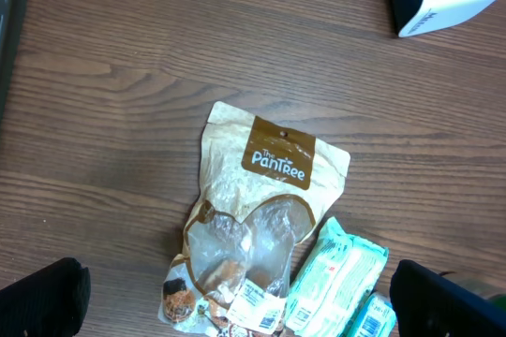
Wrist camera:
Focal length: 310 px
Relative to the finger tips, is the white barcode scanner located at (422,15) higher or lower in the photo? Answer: higher
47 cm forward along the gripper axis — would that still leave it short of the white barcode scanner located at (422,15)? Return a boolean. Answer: false
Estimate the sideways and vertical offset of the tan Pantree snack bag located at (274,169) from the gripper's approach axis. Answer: right by 4.1 cm, then down by 5.4 cm
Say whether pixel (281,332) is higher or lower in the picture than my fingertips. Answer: lower
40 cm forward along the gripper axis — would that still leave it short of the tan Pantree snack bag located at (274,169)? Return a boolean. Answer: false
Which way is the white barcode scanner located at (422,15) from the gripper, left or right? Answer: right
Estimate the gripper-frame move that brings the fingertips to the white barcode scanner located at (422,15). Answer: right by 18.2 cm, then up by 7.8 cm, then forward by 25.2 cm
